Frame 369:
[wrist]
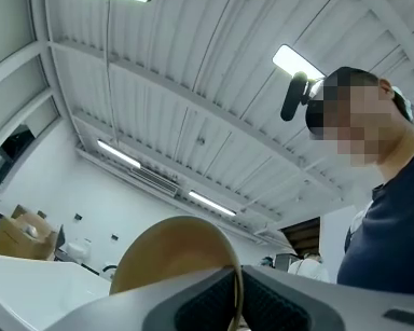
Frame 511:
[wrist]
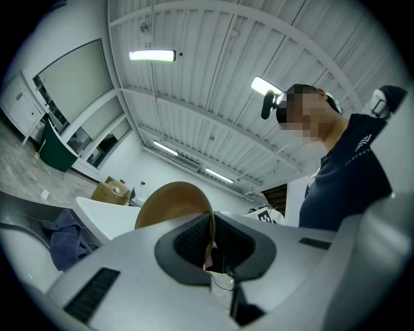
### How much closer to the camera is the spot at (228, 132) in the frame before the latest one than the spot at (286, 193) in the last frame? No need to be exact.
0.4 metres

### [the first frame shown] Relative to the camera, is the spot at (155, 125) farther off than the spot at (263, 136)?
yes

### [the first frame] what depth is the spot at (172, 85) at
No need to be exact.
2.1 metres

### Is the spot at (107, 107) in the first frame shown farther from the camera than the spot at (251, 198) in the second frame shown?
no

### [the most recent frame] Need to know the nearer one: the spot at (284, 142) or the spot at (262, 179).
the spot at (284, 142)

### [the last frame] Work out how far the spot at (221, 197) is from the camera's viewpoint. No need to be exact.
4.7 metres

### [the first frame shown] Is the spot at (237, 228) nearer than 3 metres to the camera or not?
no

